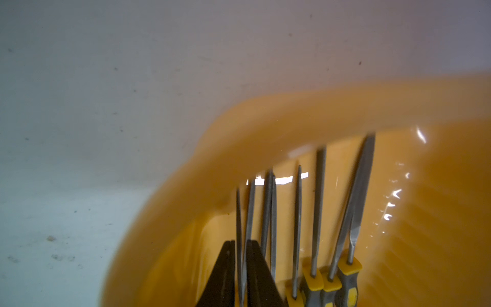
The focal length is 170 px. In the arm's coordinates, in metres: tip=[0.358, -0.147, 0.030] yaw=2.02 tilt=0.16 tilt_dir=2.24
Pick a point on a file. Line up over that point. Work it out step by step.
File: pixel (240, 213)
Where the gripper would land: (238, 221)
Offset right in the image ≈ 0.001 m
Offset up in the image ≈ 0.006 m
Image right, in the arm's axes = (cos(yaw), sin(yaw)) = (cos(2.02), sin(2.02)) = (-0.434, 0.901)
Image up, in the arm's axes = (-sin(yaw), cos(yaw)) = (-0.901, -0.434)
Move = offset right * image right + offset up * image up = 0.001 * (-0.434, 0.901) + 0.006 * (-0.901, -0.434) = (-0.006, -0.002) m
New position = tip + move = (0.358, -0.147) + (-0.006, -0.002) = (0.352, -0.149) m
Length of the move = sqrt((-0.006)^2 + (-0.002)^2) = 0.006 m
Lined up to begin with (within 0.02 m)? 0.006 < 0.02, so yes
